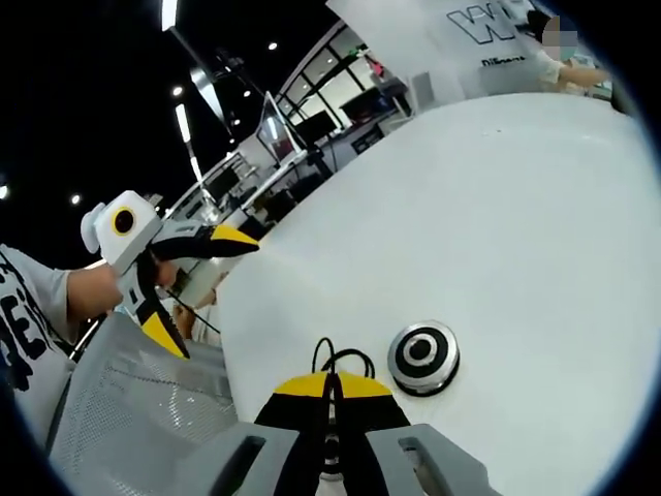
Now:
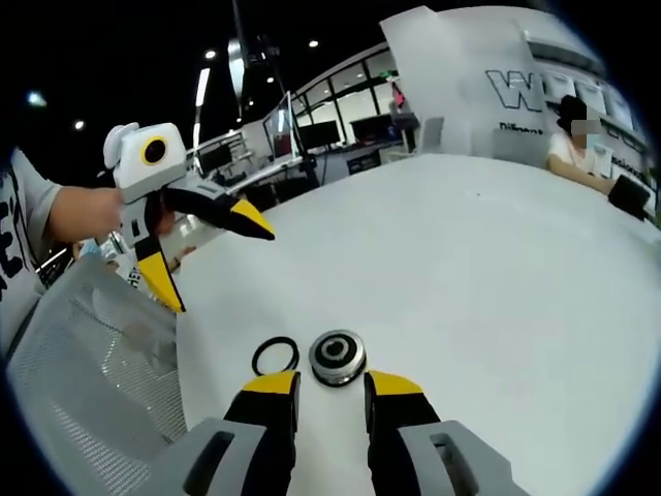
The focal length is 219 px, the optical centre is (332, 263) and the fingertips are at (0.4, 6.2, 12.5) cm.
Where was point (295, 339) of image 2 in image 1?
[361, 348]
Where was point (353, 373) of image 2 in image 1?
[447, 376]
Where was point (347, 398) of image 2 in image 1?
[444, 406]
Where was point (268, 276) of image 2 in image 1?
[307, 281]
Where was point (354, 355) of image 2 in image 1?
[447, 354]
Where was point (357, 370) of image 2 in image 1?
[452, 371]
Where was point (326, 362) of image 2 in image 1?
[412, 369]
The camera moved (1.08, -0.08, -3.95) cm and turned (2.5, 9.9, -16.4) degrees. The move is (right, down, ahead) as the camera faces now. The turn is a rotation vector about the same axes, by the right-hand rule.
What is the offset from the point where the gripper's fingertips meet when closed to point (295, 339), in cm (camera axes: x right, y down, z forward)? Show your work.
Same point in image 1: (361, 348)
Lens distortion: small
Corrected for the turn = (361, 348) rotated by (-2.5, -9.9, 16.4) degrees = (297, 359)
Shift in y = 359 − 339 = 20 px
Pixels from centre = 359 − 263 = 96 px
Depth = (focal length × move down − pixels from centre × move ahead) / shift = (219 × (-0.08) − 96 × (-3.95)) / 20 = (-17.52 − (-379.2)) / 20 = 361.68 / 20 = 18.1 cm
Right of the camera ≈ -3.2 cm
Down from the camera ≈ 6.6 cm
Offset = (right, down, depth) − fingertips = (-3.2, 6.6, 18.1) − (0.4, 6.2, 12.5) = (-3.6, 0.4, 5.6) cm
Between the fingers? no
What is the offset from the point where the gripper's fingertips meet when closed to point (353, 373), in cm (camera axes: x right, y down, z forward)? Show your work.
Same point in image 1: (447, 376)
Lens distortion: too large to triangulate
Depth ≈ 13.7 cm
Right of the camera ≈ 1.4 cm
Down from the camera ≈ 7.6 cm
Offset = (right, down, depth) − fingertips = (1.4, 7.6, 13.7) − (0.4, 6.2, 12.5) = (1.0, 1.4, 1.2) cm
Between the fingers? maybe
